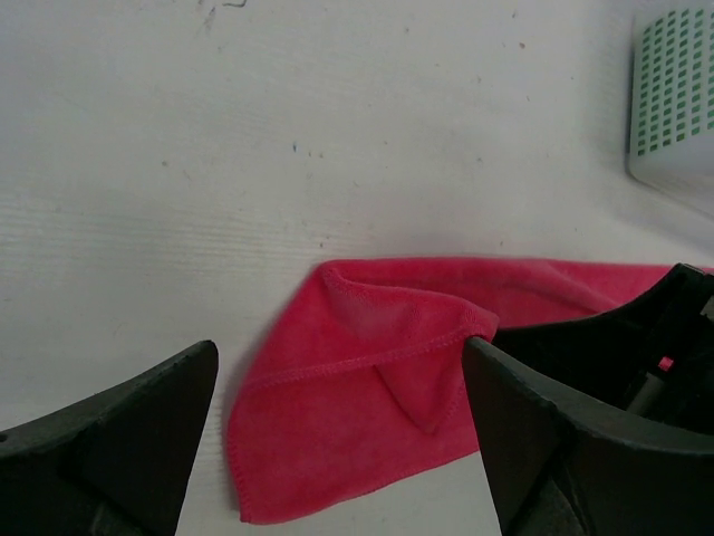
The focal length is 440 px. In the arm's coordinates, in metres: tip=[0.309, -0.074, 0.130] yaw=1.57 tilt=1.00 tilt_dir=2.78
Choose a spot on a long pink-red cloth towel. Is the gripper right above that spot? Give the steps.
Long pink-red cloth towel: at (350, 407)
Going straight down, the gripper lands at: (248, 324)
Offset right in the picture ≈ 0.066 m
Offset up in the picture ≈ -0.054 m
Picture right, in the arm's axes = (cos(yaw), sin(yaw)) = (cos(1.57), sin(1.57)) = (0.001, 1.000)
Picture up, in the arm's axes = (-sin(yaw), cos(yaw)) = (-1.000, 0.001)
Move = offset right × picture right + offset up × picture up = 0.066 × (0.001, 1.000) + (-0.054) × (-1.000, 0.001) = (0.054, 0.066) m
New position = tip + move = (0.309, -0.074) + (0.054, 0.066) = (0.363, -0.008) m
Distance to move = √(0.054² + 0.066²) = 0.085 m
Lined up (within 0.02 m)? 0.085 ≥ 0.02, so no
